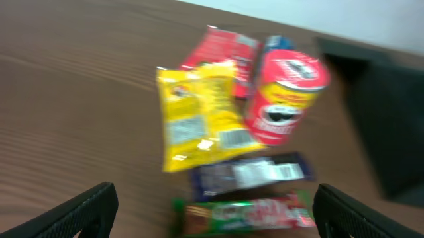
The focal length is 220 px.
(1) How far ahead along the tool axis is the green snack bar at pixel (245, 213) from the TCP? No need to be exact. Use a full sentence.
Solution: Depth-wise, along the approach, the green snack bar at pixel (245, 213) lies in front of the fingers by 3 inches.
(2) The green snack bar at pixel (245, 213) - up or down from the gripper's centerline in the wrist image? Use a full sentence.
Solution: In the camera picture, the vertical way to aim at the green snack bar at pixel (245, 213) is down.
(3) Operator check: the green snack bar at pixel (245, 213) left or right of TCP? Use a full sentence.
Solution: Measured against the claw, the green snack bar at pixel (245, 213) lies right.
